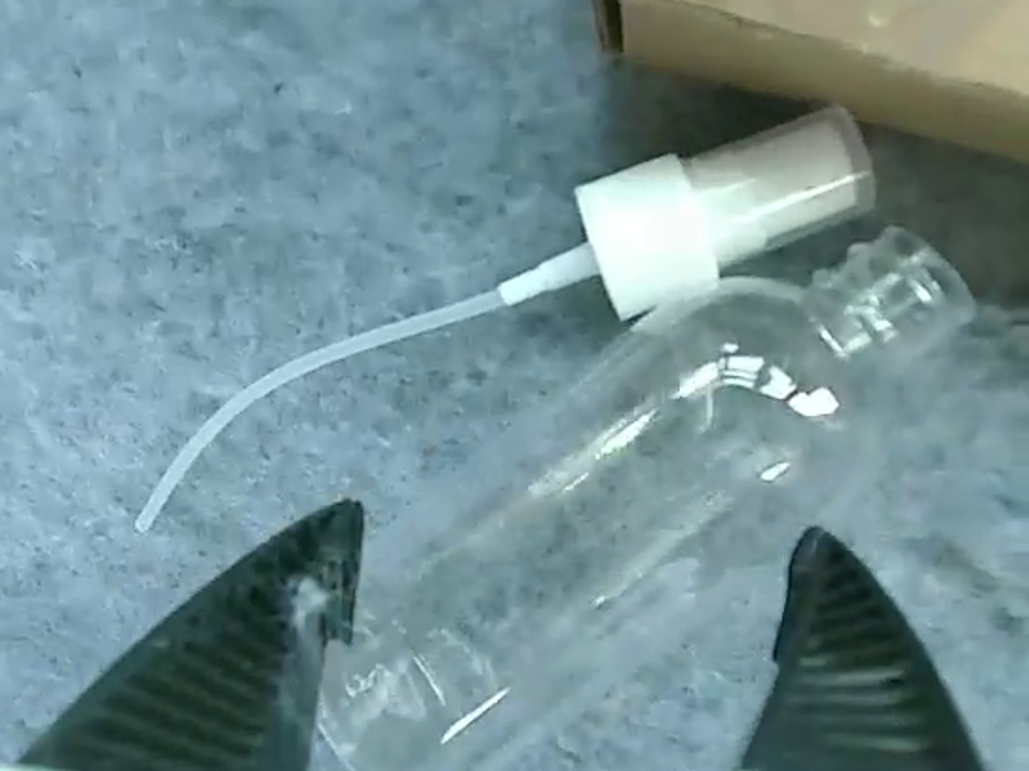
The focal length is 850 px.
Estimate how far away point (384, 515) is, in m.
0.164
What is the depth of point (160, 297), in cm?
16.9
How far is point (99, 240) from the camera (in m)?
0.171
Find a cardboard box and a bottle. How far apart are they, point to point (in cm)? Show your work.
Cardboard box: at (663, 21), depth ≈ 11.7 cm
Bottle: at (562, 563), depth ≈ 15.4 cm
Gap across the image ≈ 8.3 cm
Depth gap = 15.4 − 11.7 = 3.7 cm
Straight-line distance = √(gap across the image² + depth gap²) = √(8.3² + 3.7²) = 9.1 cm
